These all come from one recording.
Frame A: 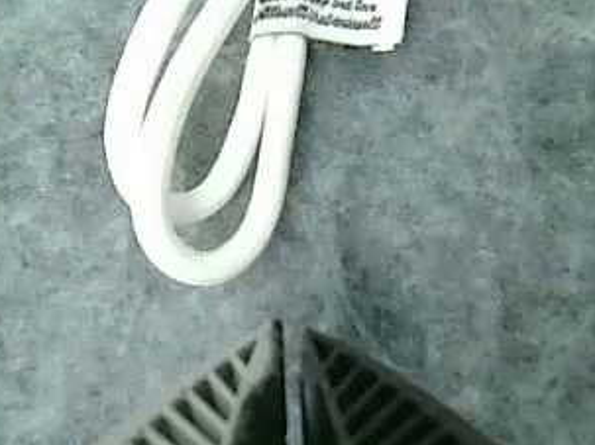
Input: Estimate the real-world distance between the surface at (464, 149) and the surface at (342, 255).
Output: The surface at (464, 149) and the surface at (342, 255) sit about 2.9 cm from each other.
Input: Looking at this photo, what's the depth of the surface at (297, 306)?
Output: The depth of the surface at (297, 306) is 15.5 cm.
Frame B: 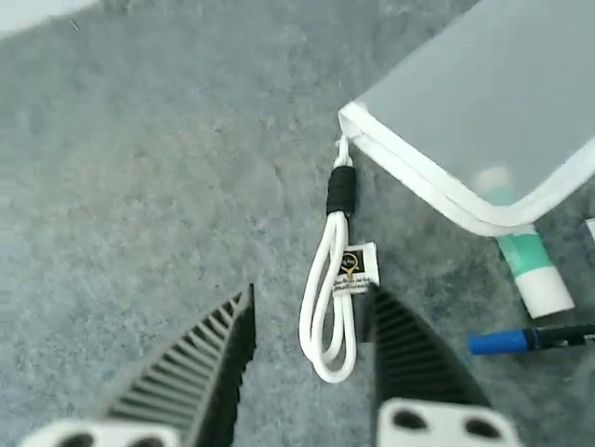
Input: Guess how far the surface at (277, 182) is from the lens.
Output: Measured from the camera, the surface at (277, 182) is 26.6 cm away.
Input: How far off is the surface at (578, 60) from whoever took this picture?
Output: From where the picture was taken, the surface at (578, 60) is about 24.3 cm away.
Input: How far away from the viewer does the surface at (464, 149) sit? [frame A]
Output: The surface at (464, 149) appears at a camera distance of 15.9 cm.
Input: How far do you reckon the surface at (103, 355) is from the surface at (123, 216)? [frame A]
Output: The real-world distance between the surface at (103, 355) and the surface at (123, 216) is approximately 2.5 cm.
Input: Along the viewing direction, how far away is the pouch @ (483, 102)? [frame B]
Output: The distance from the camera to the pouch @ (483, 102) is 24.9 cm.
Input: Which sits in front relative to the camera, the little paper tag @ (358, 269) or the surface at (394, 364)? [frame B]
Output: Of the two, the little paper tag @ (358, 269) and the surface at (394, 364), the one nearest the camera is the surface at (394, 364).
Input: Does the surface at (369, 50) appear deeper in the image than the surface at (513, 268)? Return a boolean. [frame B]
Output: True
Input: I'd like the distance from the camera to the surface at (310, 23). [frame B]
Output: Looking through the camera, the surface at (310, 23) is about 29.3 cm away.
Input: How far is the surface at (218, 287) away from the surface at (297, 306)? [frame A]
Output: The direct distance between the surface at (218, 287) and the surface at (297, 306) works out to 1.4 cm.
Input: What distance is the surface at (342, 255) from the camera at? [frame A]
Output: The distance from the camera to the surface at (342, 255) is 15.6 cm.
